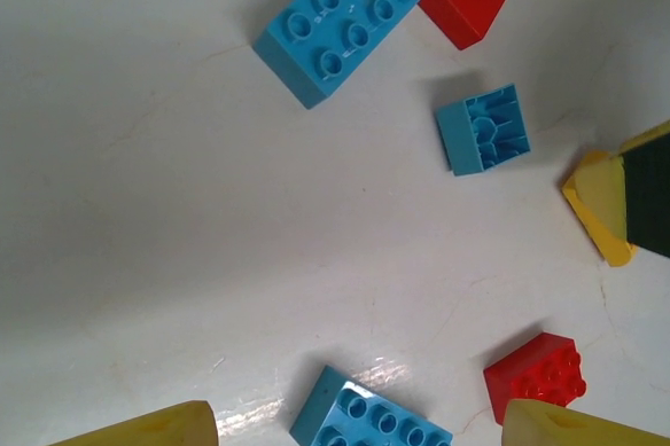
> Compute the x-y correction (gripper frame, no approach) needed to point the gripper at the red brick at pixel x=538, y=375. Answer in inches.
right by 3.5 inches, down by 3.0 inches
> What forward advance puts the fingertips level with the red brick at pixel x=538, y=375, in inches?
about 4.2 inches
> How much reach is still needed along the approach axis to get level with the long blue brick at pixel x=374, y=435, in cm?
about 6.2 centimetres
